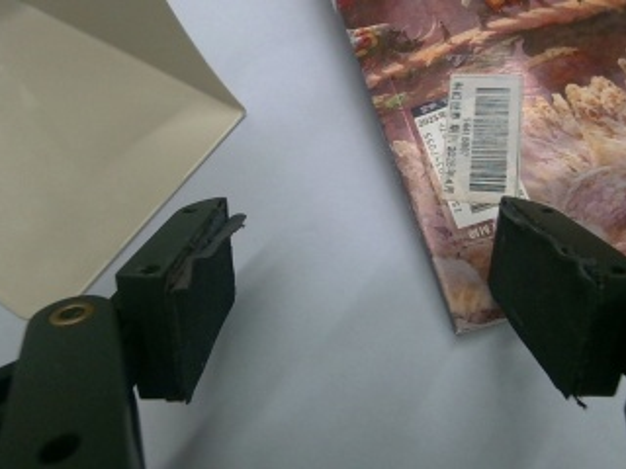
Range to the red magazine at (x=607, y=147) (cm)?
Answer:
approximately 11.6 cm
From where this photo was taken, how far away is the spot at (x=417, y=444) (cm)?
Answer:
approximately 9.5 cm
what depth is the spot at (x=65, y=174) at
Measure in cm.
Answer:
approximately 13.2 cm
